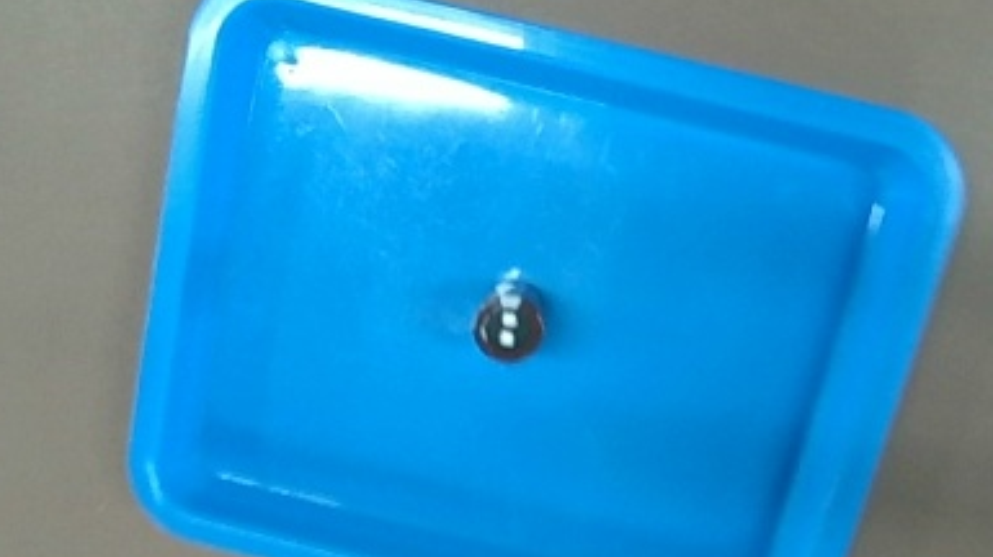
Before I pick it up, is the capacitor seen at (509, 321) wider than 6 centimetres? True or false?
false
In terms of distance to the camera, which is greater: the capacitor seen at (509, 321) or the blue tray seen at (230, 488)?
That's the blue tray.
